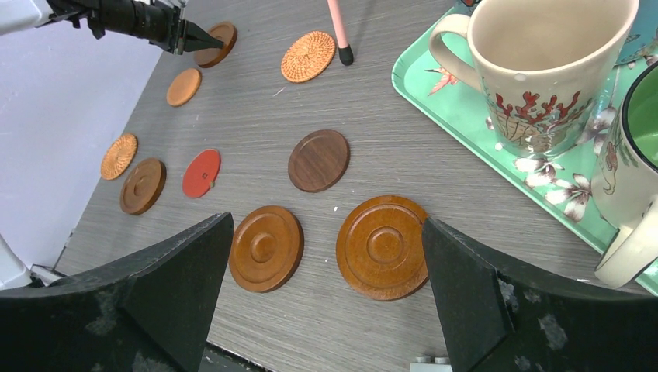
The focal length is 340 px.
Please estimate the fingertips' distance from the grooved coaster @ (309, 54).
Approximately 45 cm.

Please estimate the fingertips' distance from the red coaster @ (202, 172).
Approximately 45 cm.

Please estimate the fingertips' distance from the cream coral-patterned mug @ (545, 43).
Approximately 26 cm.

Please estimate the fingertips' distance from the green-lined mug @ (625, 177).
Approximately 20 cm.

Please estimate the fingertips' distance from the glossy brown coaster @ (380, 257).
Approximately 21 cm.

